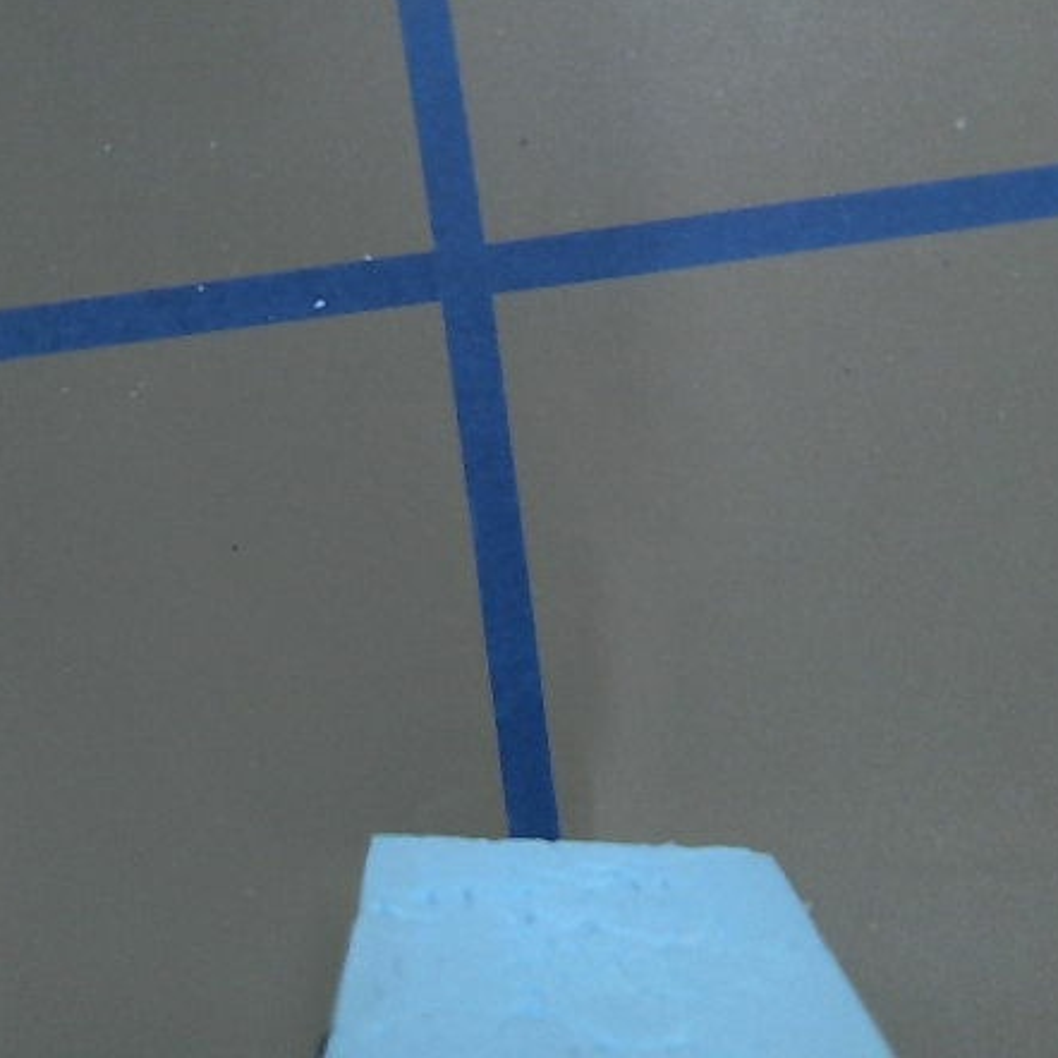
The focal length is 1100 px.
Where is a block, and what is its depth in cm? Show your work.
Position in the image: (518, 949)
Edge pixels: (350, 946), (824, 946)
Apparent size = 824 − 350 = 474 px
Real size ≈ 5.5 cm
Distance = focal length × real size / apparent size = 1100 × 5.5 / 474 = 12.8 cm
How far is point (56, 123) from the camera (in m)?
0.218
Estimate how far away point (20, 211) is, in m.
0.218
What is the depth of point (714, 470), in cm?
21.4
